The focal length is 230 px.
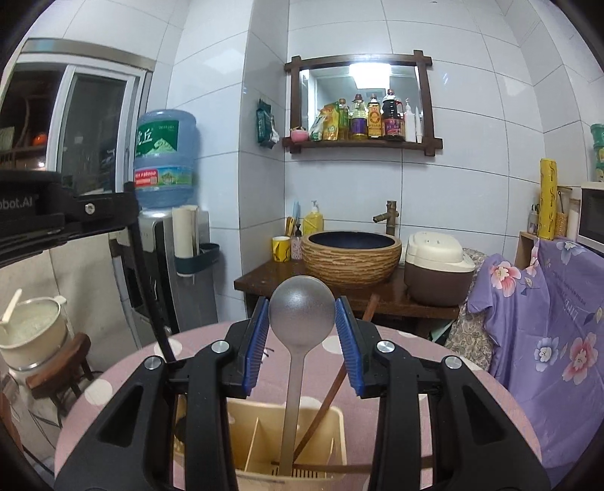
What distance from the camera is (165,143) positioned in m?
0.67

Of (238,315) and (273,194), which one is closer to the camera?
(238,315)

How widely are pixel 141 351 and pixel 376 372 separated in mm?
528

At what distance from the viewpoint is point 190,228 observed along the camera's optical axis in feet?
2.27

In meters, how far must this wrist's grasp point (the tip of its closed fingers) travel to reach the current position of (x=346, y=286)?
0.64

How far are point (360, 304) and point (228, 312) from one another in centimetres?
60.2

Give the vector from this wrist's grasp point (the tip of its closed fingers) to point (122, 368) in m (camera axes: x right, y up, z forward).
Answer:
(-0.366, -0.216, 0.184)

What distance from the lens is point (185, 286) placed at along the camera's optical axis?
79.9cm

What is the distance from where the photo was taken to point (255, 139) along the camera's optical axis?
0.89 m

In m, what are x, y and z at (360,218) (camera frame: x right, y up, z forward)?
(0.277, 0.122, 1.082)

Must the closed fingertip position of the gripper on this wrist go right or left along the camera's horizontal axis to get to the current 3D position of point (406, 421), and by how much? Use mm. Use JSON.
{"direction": "right", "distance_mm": 27}

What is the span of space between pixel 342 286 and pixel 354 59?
1.07 meters

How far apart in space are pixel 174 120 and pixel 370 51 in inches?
39.92

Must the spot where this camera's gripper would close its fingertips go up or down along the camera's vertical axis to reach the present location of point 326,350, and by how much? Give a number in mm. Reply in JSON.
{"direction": "down", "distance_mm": 188}

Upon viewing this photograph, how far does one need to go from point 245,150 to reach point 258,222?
31.2 centimetres

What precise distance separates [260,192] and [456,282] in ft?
2.69

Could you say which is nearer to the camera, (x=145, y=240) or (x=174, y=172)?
(x=145, y=240)

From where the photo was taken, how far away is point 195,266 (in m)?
0.73

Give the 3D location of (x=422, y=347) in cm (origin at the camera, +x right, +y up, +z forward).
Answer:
(26.5, -23.0, 42.9)

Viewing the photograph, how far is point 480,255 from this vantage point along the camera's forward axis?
75.6 centimetres

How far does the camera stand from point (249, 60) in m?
0.73

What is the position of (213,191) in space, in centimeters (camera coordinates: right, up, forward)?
(-35.5, 21.1, 86.5)

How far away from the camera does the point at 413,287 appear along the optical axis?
63.1cm

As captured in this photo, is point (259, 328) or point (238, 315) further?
point (238, 315)

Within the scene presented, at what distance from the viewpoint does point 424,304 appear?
24.27 inches

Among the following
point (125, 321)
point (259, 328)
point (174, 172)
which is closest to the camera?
point (259, 328)

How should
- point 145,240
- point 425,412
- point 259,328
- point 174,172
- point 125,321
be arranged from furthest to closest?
point 125,321 > point 174,172 > point 145,240 > point 425,412 > point 259,328
